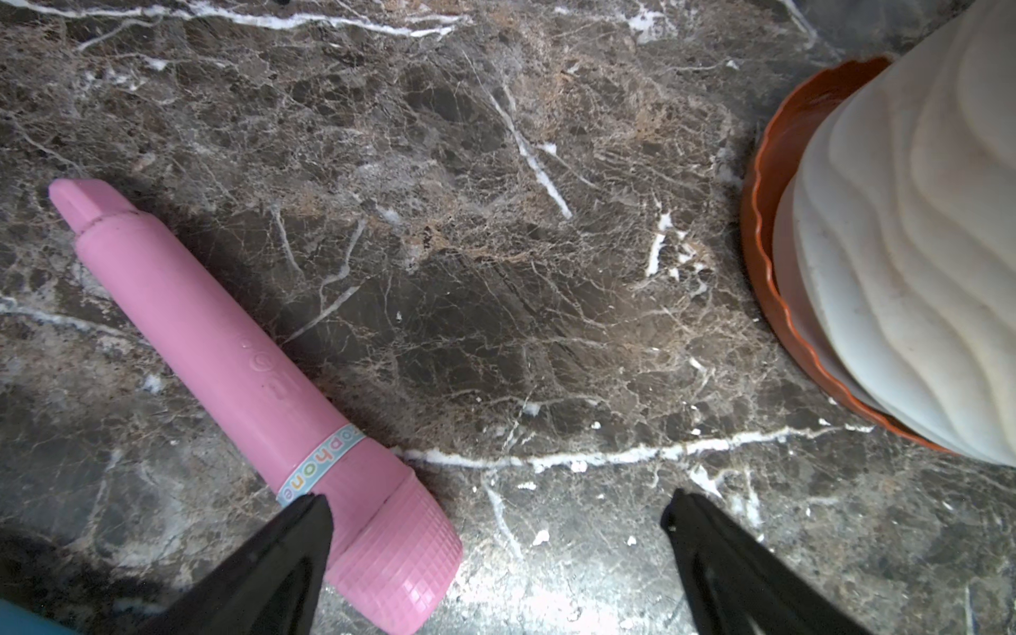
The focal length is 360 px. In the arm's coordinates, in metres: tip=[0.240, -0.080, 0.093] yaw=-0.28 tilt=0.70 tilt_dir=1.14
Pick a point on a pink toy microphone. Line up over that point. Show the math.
Pink toy microphone: pixel (397, 547)
Going straight down, the gripper lands at: (478, 455)
Error right in the picture ≈ -0.032 m
Error up in the picture ≈ -0.023 m
Picture right, in the arm's axes = (cos(yaw), sin(yaw)) = (cos(-0.28), sin(-0.28)) = (0.961, -0.276)
Picture up, in the arm's axes = (-sin(yaw), cos(yaw)) = (0.276, 0.961)
Move = error right × picture right + error up × picture up = -0.032 × (0.961, -0.276) + (-0.023) × (0.276, 0.961) = (-0.037, -0.013) m
New position = tip + move = (0.240, -0.080) + (-0.037, -0.013) = (0.203, -0.093) m
Distance to move = √((-0.037)² + (-0.013)²) = 0.039 m
Lined up to begin with (within 0.02 m)? 0.039 ≥ 0.02, so no
